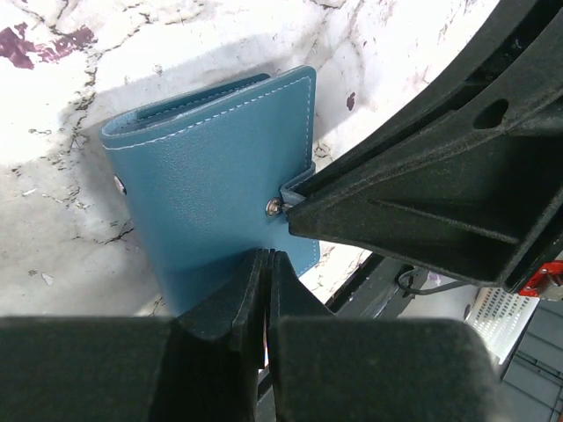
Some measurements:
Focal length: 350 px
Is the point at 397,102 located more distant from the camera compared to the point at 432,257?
Yes

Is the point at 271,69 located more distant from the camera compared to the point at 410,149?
Yes

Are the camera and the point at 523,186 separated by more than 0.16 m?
No

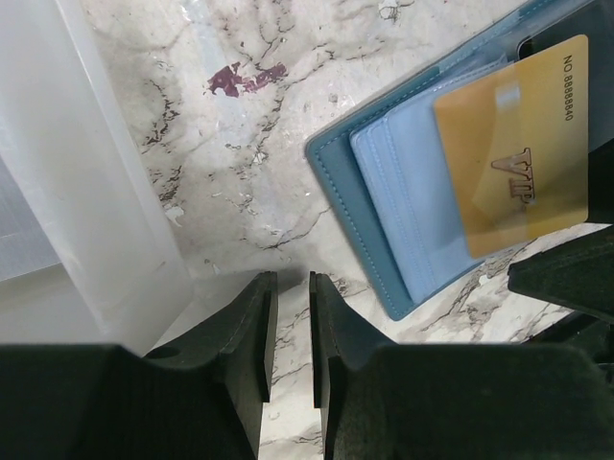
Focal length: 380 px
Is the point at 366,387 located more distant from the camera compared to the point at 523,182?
No

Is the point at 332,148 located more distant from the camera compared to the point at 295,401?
No

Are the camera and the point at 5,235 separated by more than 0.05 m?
Yes

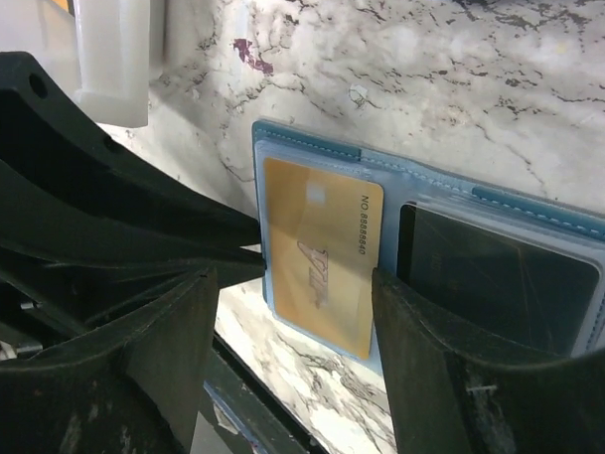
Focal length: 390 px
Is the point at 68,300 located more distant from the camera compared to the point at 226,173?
No

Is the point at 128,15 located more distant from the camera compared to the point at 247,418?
No

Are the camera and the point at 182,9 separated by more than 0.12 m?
Yes

